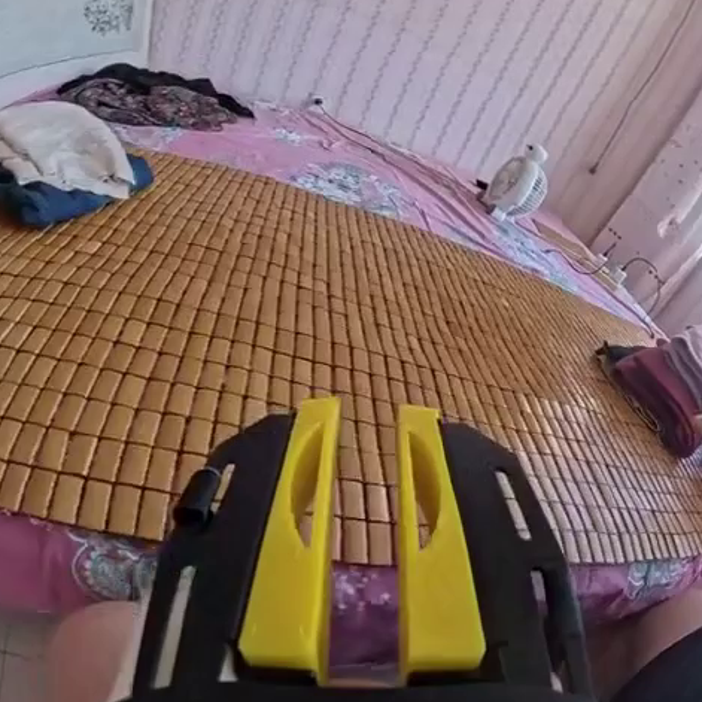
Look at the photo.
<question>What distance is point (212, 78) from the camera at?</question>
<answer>59.5 in</answer>
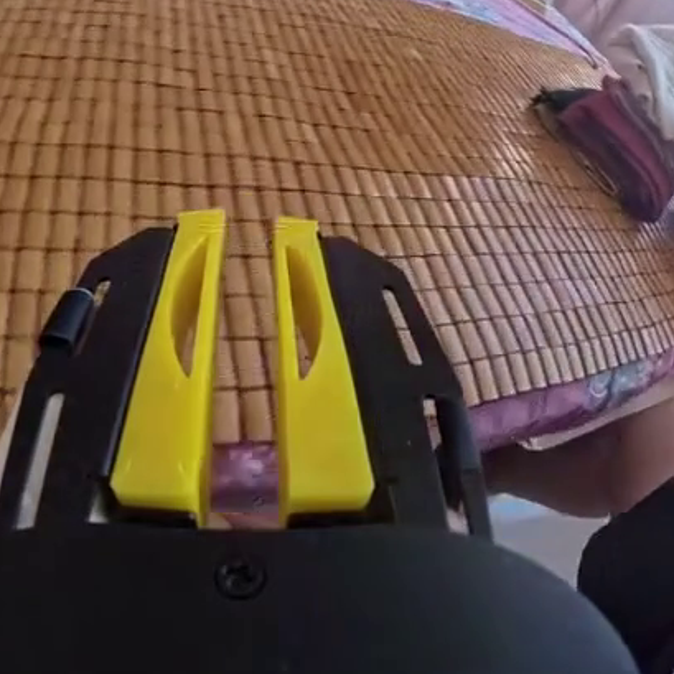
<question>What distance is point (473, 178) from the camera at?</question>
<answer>20.5 in</answer>
